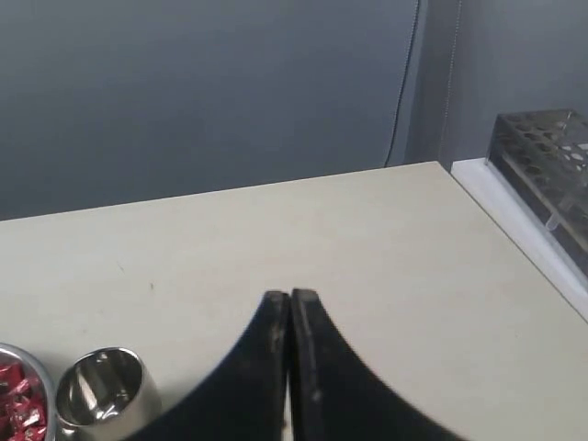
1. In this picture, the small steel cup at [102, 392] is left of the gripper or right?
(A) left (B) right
(A) left
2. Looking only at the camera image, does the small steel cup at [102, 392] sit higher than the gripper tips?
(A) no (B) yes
(A) no
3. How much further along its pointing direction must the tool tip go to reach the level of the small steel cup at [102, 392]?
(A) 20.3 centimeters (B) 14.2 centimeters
(A) 20.3 centimeters
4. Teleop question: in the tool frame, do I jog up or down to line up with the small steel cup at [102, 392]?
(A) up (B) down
(B) down
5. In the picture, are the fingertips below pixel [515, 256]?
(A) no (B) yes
(B) yes
